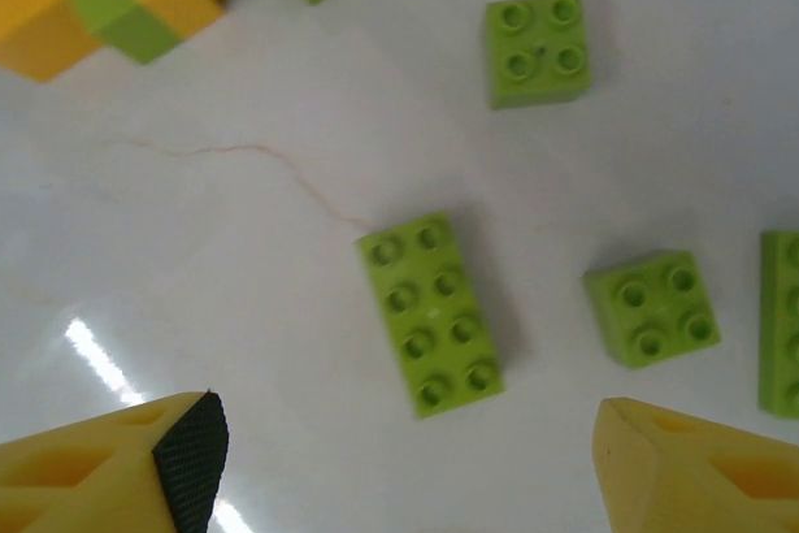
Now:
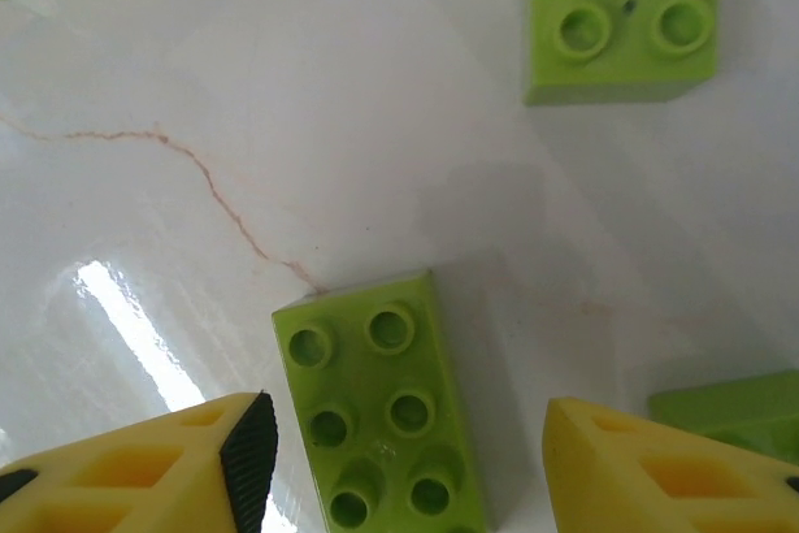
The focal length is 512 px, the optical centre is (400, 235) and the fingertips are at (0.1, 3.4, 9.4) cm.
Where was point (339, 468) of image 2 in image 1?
[407, 324]
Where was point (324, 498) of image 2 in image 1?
[398, 345]
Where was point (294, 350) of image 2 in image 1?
[373, 257]
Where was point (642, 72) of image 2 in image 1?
[552, 84]
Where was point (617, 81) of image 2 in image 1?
[540, 90]
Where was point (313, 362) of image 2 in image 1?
[386, 262]
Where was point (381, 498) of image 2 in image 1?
[433, 339]
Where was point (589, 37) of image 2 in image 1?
[522, 68]
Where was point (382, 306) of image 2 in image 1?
[424, 225]
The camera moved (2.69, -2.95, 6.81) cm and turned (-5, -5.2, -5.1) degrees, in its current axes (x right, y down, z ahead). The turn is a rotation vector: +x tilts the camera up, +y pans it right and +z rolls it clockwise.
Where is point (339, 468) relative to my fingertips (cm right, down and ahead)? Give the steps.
Match in image 1: (407, 324)
Lens distortion: small
With the camera's turn undone = (407, 324) rotated by (5, 5.2, 5.1) degrees = (447, 281)
Shift in y = 281 - 468 = -187 px
Pixels from centre = 281 - 235 = 46 px
Depth = (focal length * move down - pixels from centre * move ahead) / shift = (512 * (-2.95) - 46 * 6.81) / (-187) = (-1510.4 - 313.26) / (-187) = -1823.66 / (-187) = 9.8 cm
Right of the camera = (x - centre x) * depth / focal length = (339 - 400) * 9.8 / 512 = -1.2 cm
Down from the camera = (y - centre y) * depth / focal length = (468 - 235) * 9.8 / 512 = 4.5 cm
From the fingertips = (right, down, depth) - fingertips = (-1.2, 4.5, 9.8) - (0.1, 3.4, 9.4) = (-1.3, 1.1, 0.4) cm
Would closing now pinch that exact spot? maybe
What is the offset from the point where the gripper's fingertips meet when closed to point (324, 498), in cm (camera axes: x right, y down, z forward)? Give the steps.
Match in image 1: (398, 345)
Lens distortion: small
With the camera's turn undone = (398, 345) rotated by (5, 5.2, 5.1) degrees = (437, 301)
Shift in y = 301 - 498 = -197 px
Pixels from centre = 301 - 235 = 66 px
Depth = (focal length * move down - pixels from centre * move ahead) / shift = (512 * (-2.95) - 66 * 6.81) / (-197) = (-1510.4 - 449.46) / (-197) = -1959.86 / (-197) = 9.9 cm
Right of the camera = (x - centre x) * depth / focal length = (324 - 400) * 9.9 / 512 = -1.5 cm
Down from the camera = (y - centre y) * depth / focal length = (498 - 235) * 9.9 / 512 = 5.1 cm
From the fingertips = (right, down, depth) - fingertips = (-1.5, 5.1, 9.9) - (0.1, 3.4, 9.4) = (-1.6, 1.7, 0.5) cm
Would closing now pinch that exact spot? no
